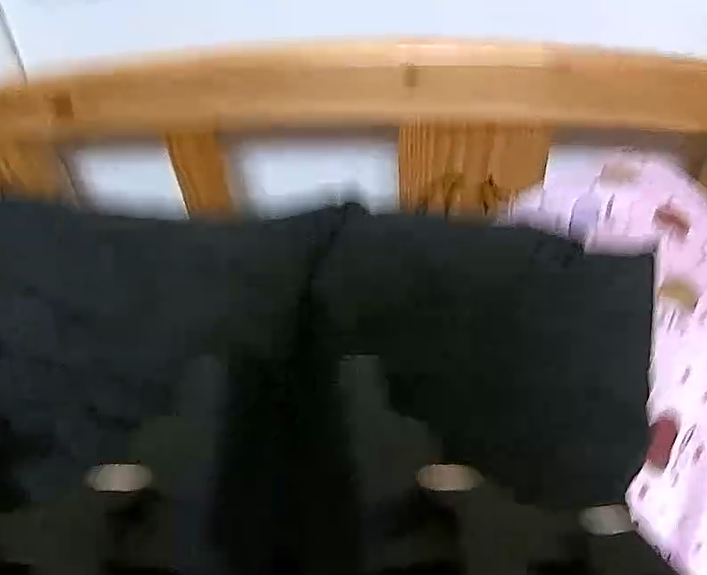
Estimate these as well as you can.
camera depth of the spot at (x=545, y=194) (mm): 268
camera depth of the spot at (x=279, y=58) (mm): 357
camera depth of the spot at (x=396, y=433) (mm): 93
camera depth of the spot at (x=614, y=115) (mm): 354
camera depth of the spot at (x=63, y=152) (mm): 454
camera depth of the spot at (x=501, y=526) (mm): 71
